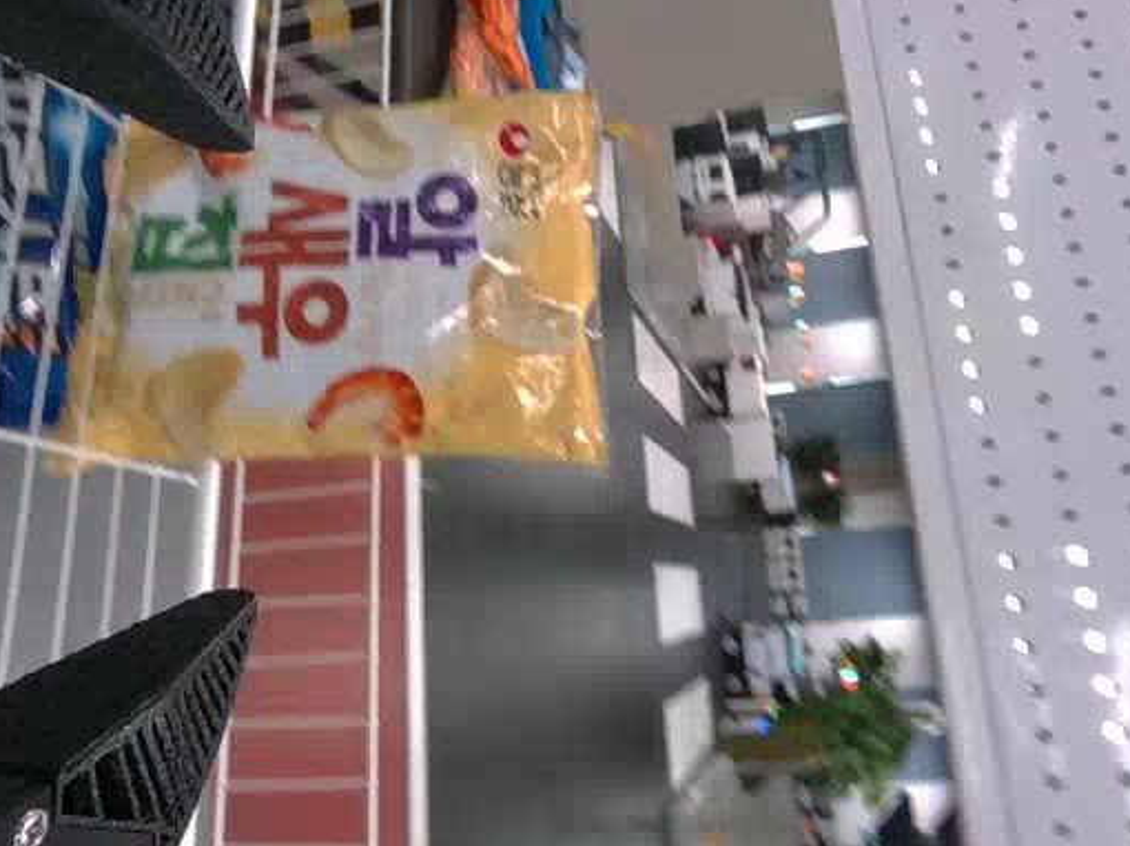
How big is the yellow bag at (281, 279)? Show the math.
Physical size ~ 22.0 cm
Edges: (105, 279), (597, 279)
Size in pixels = 597 - 105 = 492 px
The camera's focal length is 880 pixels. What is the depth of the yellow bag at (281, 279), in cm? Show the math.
Depth = focal length * physical size / size in pixels = 880 * 22.0 / 492 = 39.3 cm
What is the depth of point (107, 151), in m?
0.43
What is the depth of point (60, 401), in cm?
42.2
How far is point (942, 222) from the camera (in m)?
0.39
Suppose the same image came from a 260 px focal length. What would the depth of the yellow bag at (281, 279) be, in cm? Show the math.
Depth = focal length * physical size / size in pixels = 260 * 22.0 / 492 = 11.6 cm
